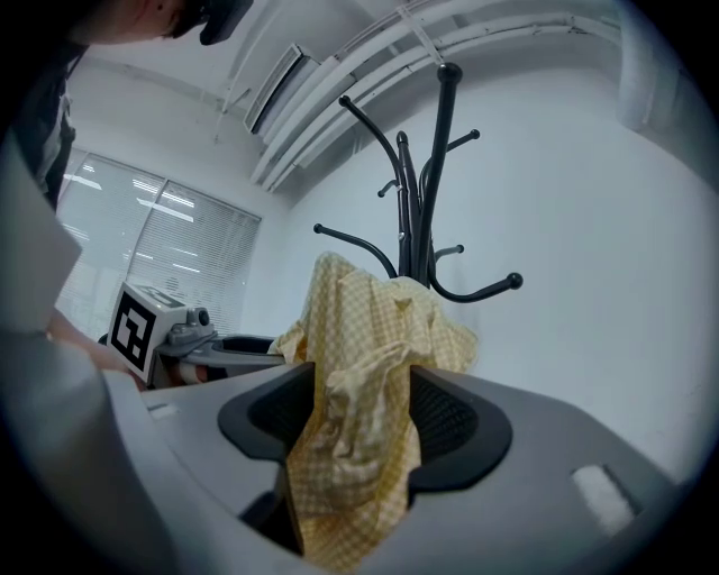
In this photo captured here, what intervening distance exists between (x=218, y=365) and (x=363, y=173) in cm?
129.8

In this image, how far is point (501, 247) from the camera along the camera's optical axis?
1.524 ft

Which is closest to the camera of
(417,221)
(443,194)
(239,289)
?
(417,221)

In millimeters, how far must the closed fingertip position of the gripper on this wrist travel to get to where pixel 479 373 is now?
531

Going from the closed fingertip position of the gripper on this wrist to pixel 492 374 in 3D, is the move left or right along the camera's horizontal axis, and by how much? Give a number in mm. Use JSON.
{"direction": "right", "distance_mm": 390}

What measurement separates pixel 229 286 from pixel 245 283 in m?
0.158

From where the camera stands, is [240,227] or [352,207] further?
[240,227]

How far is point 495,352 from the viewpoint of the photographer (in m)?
0.415

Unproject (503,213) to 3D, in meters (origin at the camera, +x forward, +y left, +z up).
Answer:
(0.471, -0.486, 0.244)

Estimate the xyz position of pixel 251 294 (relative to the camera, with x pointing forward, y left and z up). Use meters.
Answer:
(1.506, 1.118, -0.107)

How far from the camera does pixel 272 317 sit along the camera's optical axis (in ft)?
4.931

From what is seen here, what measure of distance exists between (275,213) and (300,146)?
841mm

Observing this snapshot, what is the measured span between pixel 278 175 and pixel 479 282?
209.8cm

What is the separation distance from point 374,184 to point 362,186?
0.113 meters

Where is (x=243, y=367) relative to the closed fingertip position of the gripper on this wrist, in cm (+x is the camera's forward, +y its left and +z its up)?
(0.4, 8.9, -1.3)

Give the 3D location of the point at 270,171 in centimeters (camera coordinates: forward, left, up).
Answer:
(156.8, 105.5, 126.9)

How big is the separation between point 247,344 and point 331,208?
123.5 cm

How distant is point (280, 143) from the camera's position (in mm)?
1217

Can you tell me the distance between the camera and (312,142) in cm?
122.2

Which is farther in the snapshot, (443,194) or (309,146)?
(309,146)

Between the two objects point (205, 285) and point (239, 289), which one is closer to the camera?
point (205, 285)

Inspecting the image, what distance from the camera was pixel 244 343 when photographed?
18.5 centimetres

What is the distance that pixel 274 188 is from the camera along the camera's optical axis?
68.96 inches

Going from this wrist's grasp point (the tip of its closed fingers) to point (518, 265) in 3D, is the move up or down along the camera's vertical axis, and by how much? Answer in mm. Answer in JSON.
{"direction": "up", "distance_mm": 110}

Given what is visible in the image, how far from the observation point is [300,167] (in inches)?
72.71

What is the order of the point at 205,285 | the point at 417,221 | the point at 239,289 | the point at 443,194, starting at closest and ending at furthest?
the point at 417,221 < the point at 443,194 < the point at 205,285 < the point at 239,289

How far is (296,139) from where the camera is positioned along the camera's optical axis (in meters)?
1.214
